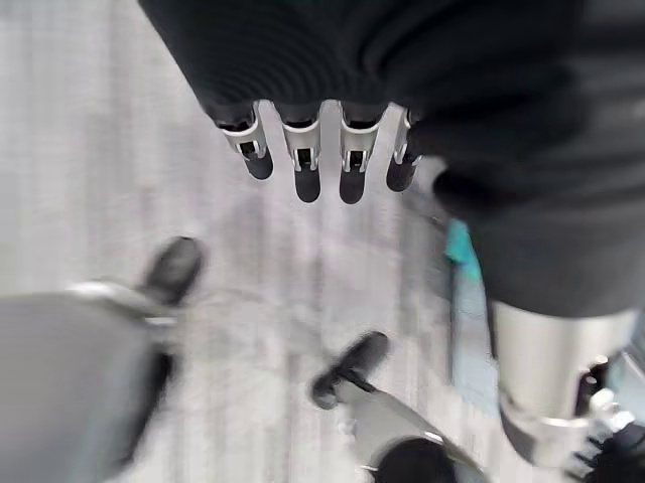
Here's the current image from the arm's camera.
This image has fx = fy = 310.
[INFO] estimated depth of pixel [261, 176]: 17 centimetres
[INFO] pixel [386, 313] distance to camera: 61 centimetres
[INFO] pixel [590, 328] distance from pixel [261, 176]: 15 centimetres
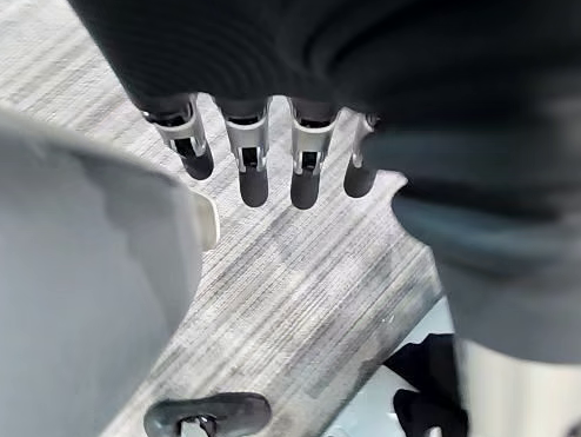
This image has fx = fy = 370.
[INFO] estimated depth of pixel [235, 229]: 52 centimetres
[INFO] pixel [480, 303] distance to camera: 8 centimetres
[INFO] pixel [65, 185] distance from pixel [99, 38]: 7 centimetres
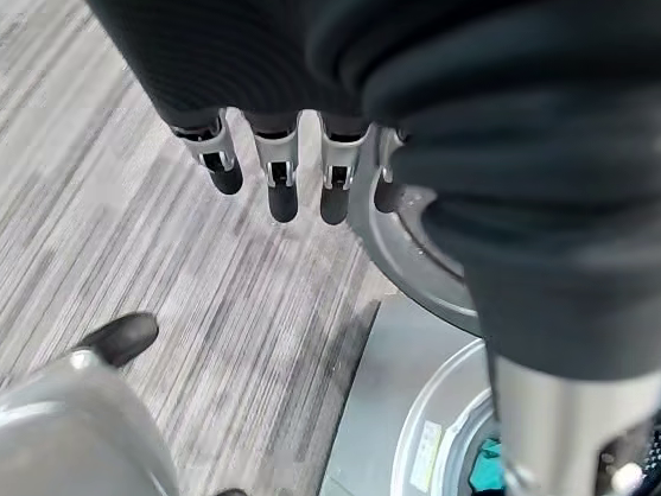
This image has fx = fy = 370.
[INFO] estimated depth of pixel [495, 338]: 8 centimetres
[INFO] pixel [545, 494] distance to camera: 10 centimetres
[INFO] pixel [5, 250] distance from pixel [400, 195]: 59 centimetres
